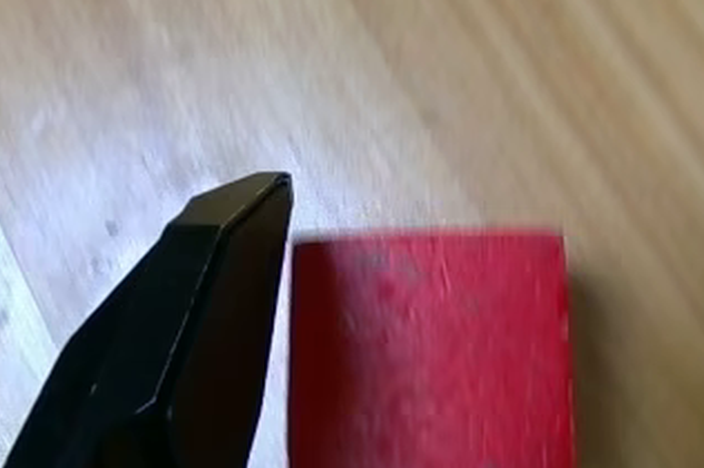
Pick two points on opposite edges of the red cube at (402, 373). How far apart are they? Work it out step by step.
Real size ≈ 3.9 cm
Edges: (290, 375), (573, 370)
Size in the image = sqrt((573 - 290)^2 + (375 - 370)^2) = 283 px
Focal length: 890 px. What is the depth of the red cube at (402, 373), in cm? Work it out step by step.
Distance from the camera = focal length * real size / size in the image = 890 * 3.9 / 283 = 12.3 cm
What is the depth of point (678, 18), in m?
0.17
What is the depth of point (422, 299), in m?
0.12
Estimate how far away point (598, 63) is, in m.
0.17
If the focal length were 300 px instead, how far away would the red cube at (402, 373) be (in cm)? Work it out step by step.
Distance from the camera = focal length * real size / size in the image = 300 * 3.9 / 283 = 4.1 cm
